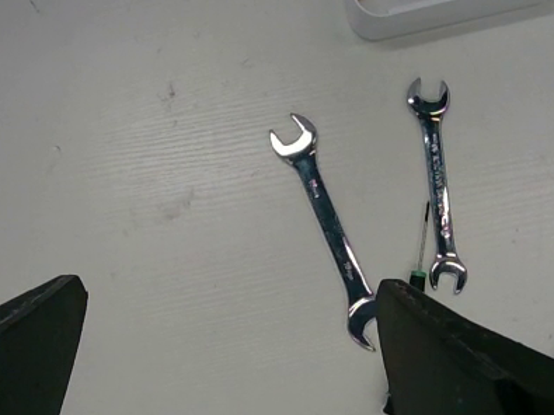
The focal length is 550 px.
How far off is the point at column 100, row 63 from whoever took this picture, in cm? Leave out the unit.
41.1
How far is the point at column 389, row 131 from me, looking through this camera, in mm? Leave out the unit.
391
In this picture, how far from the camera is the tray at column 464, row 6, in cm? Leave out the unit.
37.1
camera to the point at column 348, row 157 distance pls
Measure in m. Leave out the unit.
0.391
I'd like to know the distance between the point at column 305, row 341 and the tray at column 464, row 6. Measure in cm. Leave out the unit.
24.9
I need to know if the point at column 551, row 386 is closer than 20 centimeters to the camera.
yep
